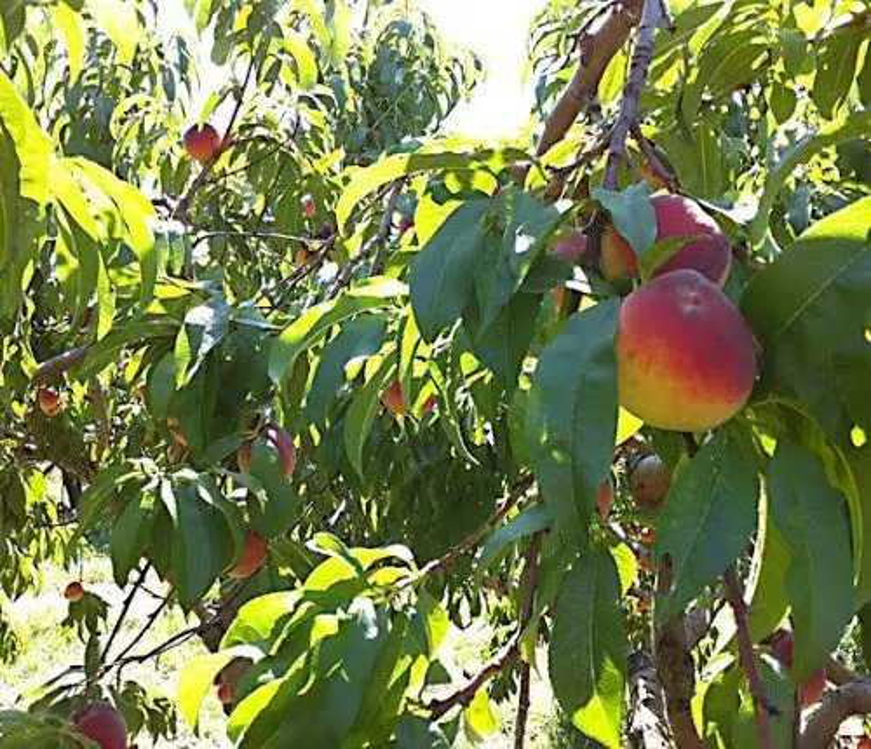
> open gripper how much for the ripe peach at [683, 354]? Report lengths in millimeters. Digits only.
74
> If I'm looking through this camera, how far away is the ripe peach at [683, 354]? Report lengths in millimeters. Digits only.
785
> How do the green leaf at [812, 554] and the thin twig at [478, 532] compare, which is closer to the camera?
green leaf
